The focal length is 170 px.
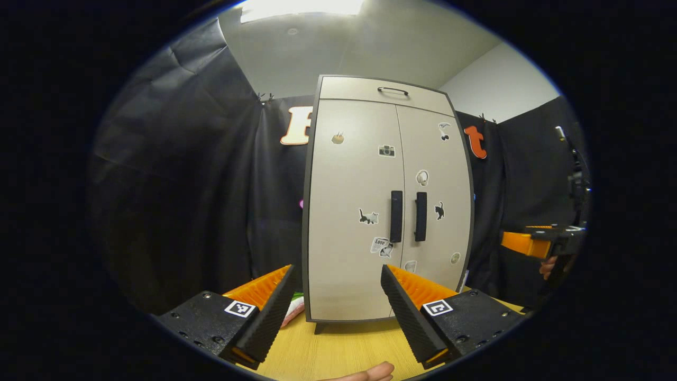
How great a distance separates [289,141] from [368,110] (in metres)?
0.541

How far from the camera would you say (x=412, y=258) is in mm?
407

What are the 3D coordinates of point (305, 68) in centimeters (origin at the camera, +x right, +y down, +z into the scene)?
(-38.1, -164.1, 143.6)

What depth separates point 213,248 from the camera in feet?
1.661

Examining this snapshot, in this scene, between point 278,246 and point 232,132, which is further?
point 278,246

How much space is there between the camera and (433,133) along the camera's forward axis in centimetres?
45.3

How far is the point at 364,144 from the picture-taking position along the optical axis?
0.439 m

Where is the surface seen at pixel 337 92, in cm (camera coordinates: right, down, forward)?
(-0.3, -37.4, 46.9)

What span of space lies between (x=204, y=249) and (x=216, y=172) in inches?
13.69

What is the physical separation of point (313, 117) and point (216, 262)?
71.8 cm

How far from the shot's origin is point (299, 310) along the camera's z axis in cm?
52.3

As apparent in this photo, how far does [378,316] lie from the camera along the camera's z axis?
15.41 inches

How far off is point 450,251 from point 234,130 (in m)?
1.019

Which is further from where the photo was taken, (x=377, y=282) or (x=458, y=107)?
(x=458, y=107)

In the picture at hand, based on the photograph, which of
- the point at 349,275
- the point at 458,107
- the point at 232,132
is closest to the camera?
the point at 349,275

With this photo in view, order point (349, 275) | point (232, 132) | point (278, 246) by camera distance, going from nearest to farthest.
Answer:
point (349, 275) < point (232, 132) < point (278, 246)

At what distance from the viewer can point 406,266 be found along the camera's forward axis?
0.405m

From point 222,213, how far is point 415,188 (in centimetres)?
73.8

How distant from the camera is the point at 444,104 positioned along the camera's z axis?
47.1cm

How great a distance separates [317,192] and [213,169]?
46.6 centimetres

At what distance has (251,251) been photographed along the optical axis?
793 mm

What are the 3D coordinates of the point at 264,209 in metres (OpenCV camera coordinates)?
(-0.383, 0.102, 0.820)

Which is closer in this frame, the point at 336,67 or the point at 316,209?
the point at 316,209
